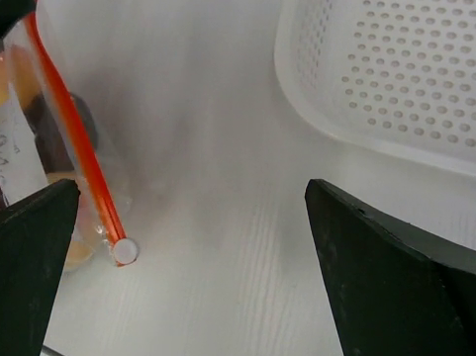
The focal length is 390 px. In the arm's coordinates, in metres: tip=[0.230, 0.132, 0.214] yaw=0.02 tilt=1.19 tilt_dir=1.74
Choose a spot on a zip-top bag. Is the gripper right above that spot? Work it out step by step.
Zip-top bag: at (14, 159)
Spot straight below the gripper: (278, 222)
Offset right in the picture ≈ -0.158 m
Offset up in the picture ≈ 0.036 m
Picture right, in the arm's axes = (cos(yaw), sin(yaw)) = (cos(0.02), sin(0.02)) = (1.000, 0.020)
Picture up, in the arm's axes = (-sin(yaw), cos(yaw)) = (-0.020, 1.000)
Move = offset right × picture right + offset up × picture up = -0.158 × (1.000, 0.020) + 0.036 × (-0.020, 1.000) = (-0.159, 0.033) m
Goal = tip + move = (0.230, 0.132) + (-0.159, 0.033) = (0.071, 0.165) m
Length of the move = √((-0.159)² + 0.033²) = 0.162 m
Lined up (within 0.02 m)? 0.162 ≥ 0.02, so no
